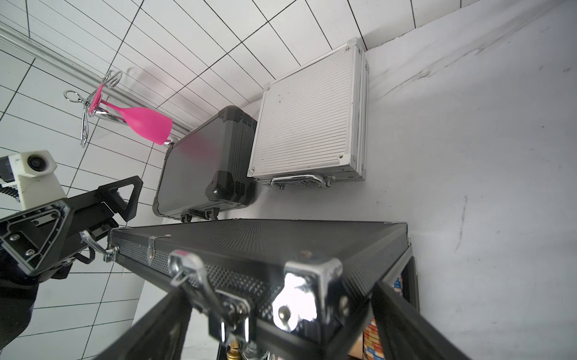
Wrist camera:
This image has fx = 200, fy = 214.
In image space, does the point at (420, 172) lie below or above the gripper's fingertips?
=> The point at (420, 172) appears above the gripper's fingertips in the picture.
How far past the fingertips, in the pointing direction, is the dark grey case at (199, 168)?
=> Around 36.5 centimeters forward.
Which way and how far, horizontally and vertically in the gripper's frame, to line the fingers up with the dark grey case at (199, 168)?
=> The gripper should go 19.4 centimeters to the left and 9.8 centimeters down.
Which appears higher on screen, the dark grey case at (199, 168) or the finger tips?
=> In the camera image, the dark grey case at (199, 168) appears higher than the finger tips.
